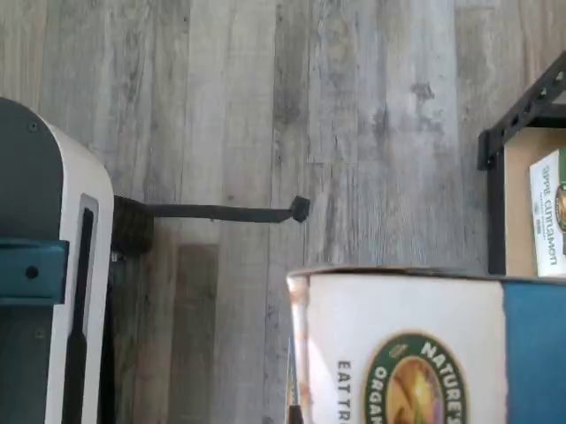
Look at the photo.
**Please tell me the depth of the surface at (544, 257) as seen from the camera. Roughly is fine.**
Approximately 57 cm.

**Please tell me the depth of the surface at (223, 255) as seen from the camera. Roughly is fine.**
Approximately 70 cm.

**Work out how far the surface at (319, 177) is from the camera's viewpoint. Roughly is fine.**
Approximately 71 cm.

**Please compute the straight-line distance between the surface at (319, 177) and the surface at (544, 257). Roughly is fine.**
Approximately 29 cm.

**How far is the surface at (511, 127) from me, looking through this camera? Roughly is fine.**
Approximately 58 cm.

